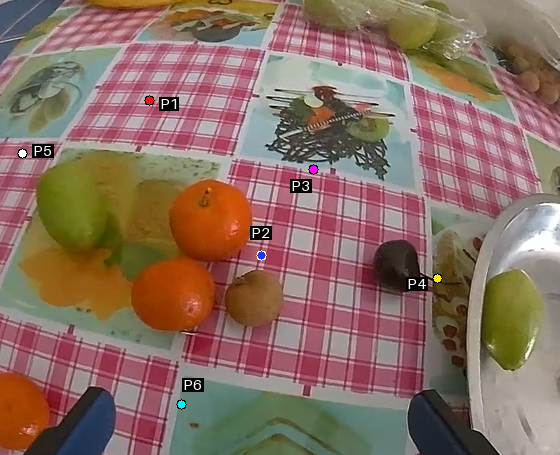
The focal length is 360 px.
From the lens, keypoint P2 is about 18.3 centimeters away.
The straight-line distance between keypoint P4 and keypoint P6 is 15.3 centimeters.
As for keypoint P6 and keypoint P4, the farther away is keypoint P4.
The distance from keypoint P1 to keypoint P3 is 13.0 centimeters.
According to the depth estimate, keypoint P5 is 20.5 centimeters from the camera.
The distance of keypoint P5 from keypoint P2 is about 19.1 centimeters.
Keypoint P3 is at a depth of 21.5 centimeters.
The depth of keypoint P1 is 23.6 centimeters.
